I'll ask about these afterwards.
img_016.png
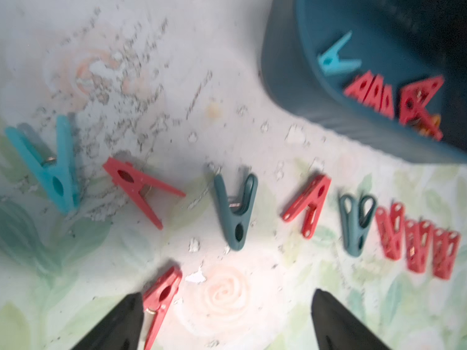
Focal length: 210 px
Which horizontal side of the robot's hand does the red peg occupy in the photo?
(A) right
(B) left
A

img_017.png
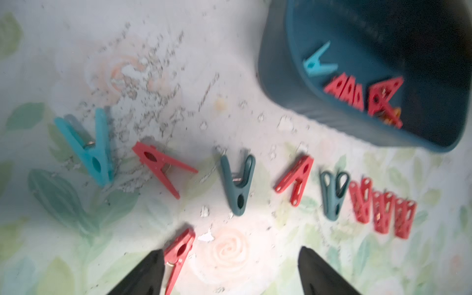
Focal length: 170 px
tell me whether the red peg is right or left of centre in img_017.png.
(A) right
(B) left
A

